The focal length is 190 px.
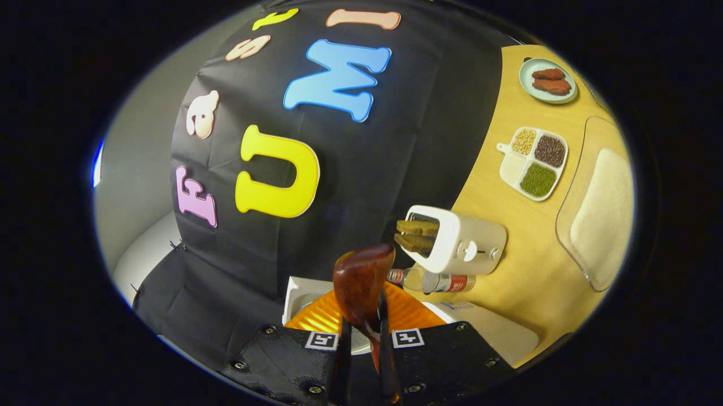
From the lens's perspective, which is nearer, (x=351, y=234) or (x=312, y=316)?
(x=312, y=316)

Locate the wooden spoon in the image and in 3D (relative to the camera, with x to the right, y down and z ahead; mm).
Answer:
[361,276], at (0, 36, 76)

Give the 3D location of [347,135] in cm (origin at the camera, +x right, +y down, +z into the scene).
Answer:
(-4.3, -23.6, 48.9)

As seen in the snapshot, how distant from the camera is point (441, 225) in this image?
29.6cm

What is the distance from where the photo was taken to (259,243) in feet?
2.098

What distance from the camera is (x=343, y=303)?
0.264ft

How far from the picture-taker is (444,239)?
27.6cm

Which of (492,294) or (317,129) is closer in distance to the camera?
(492,294)

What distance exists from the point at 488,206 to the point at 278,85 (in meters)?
0.733

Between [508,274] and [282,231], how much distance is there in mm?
696

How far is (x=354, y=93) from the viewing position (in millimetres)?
436

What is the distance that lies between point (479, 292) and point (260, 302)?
975 millimetres

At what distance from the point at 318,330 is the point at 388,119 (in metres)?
0.541

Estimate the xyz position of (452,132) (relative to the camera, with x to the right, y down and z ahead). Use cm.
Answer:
(27.4, -25.9, 46.5)

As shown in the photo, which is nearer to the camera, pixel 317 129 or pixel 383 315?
pixel 383 315

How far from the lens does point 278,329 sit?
6.3 centimetres

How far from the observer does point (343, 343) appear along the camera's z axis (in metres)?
0.063

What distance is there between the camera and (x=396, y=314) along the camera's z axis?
89 millimetres
